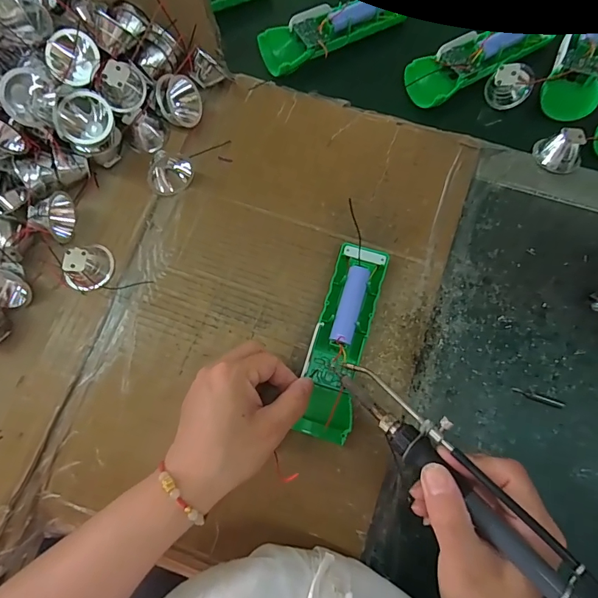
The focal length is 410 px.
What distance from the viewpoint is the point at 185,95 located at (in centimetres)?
36.9

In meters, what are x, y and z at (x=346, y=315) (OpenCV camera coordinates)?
(0.038, 0.013, 0.321)

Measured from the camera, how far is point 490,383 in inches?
13.20

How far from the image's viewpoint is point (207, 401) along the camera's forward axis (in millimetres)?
258

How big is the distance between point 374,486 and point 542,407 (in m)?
0.149

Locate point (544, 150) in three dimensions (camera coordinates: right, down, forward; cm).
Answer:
(21.8, -13.2, 36.2)

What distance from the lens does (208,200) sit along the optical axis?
14.90 inches

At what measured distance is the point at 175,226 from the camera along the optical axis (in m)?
0.374

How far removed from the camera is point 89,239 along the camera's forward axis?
36.7 cm

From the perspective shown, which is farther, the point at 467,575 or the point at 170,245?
the point at 170,245

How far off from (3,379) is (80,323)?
0.073m

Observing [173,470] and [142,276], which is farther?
[142,276]

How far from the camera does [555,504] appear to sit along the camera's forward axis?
31.4 cm

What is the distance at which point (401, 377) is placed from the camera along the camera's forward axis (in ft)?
1.099

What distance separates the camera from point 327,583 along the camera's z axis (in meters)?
0.239

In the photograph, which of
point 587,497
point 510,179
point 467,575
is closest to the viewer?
point 467,575

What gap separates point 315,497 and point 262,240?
8.66 inches

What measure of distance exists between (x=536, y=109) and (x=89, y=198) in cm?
42.2

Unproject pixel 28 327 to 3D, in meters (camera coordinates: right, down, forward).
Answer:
(-0.231, 0.024, 0.347)

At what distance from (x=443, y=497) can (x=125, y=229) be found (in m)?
0.328

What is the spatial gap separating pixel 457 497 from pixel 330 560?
0.090 m

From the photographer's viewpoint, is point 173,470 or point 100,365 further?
point 100,365

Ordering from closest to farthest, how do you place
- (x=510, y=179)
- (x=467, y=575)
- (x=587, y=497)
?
(x=467, y=575), (x=587, y=497), (x=510, y=179)
